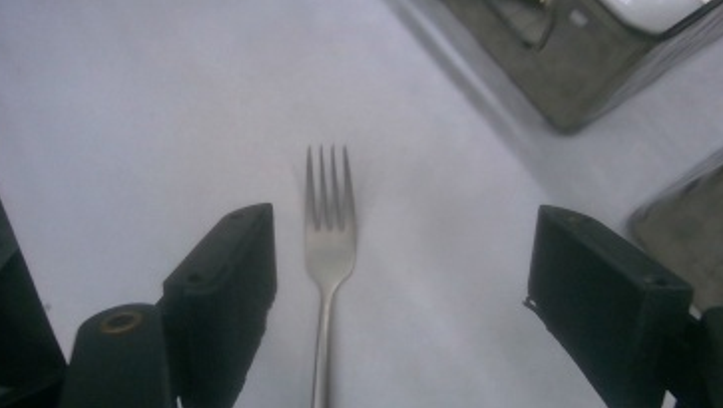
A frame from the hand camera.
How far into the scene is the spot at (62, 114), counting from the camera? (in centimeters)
I'd say 23.6cm.
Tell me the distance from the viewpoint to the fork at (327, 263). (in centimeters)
I'd estimate 20.3cm.
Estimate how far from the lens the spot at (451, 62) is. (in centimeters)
It's about 22.5cm away.
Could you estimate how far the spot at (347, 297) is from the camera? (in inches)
It's 7.8in away.
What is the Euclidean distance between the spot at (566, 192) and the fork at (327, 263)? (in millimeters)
It's about 117mm.
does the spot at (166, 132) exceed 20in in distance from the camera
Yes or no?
No
